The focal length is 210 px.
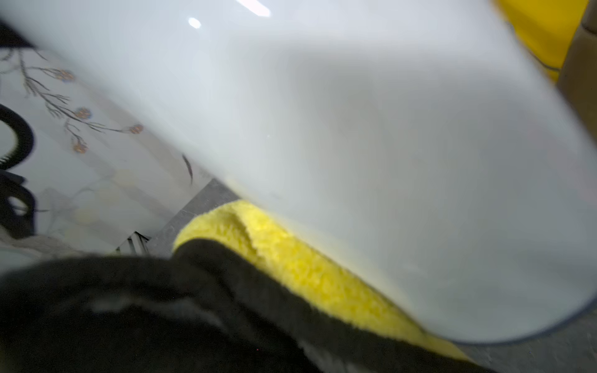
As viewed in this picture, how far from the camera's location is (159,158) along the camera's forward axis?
20.68 inches

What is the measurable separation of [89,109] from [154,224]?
0.280 meters

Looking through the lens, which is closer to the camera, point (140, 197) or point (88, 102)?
point (88, 102)

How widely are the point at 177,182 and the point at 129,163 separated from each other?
11.0cm

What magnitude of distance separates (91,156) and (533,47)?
719 millimetres

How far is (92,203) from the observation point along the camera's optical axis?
469 mm

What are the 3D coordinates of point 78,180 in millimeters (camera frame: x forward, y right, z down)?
(443, -475, -2)

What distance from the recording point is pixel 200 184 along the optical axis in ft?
1.972

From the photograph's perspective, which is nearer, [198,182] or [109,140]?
[109,140]

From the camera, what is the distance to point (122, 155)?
0.479 m

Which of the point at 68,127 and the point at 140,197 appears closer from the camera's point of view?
the point at 68,127

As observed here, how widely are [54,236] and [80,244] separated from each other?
0.045m

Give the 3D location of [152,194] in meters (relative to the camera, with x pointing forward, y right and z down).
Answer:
(0.537, -0.385, 0.033)

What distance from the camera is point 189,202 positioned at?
540 mm

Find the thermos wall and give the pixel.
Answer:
(355, 145)

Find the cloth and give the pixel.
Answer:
(307,258)

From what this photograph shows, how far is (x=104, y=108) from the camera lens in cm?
43.9

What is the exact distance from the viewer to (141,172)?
1.672 ft

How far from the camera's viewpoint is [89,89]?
1.370ft
